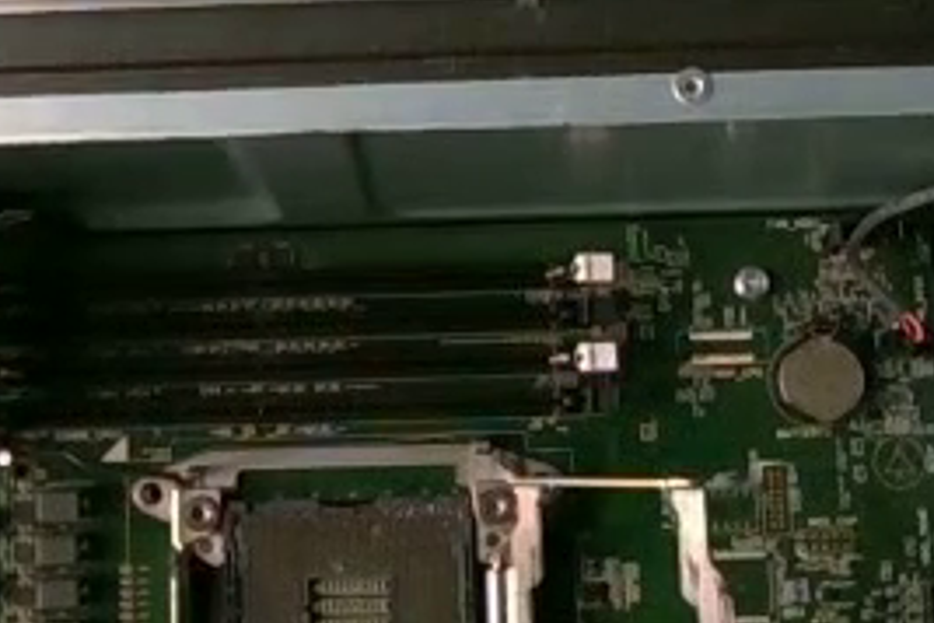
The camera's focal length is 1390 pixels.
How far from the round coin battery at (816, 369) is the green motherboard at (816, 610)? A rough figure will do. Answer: The distance is about 2 in.
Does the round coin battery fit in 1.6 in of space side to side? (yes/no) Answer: Yes
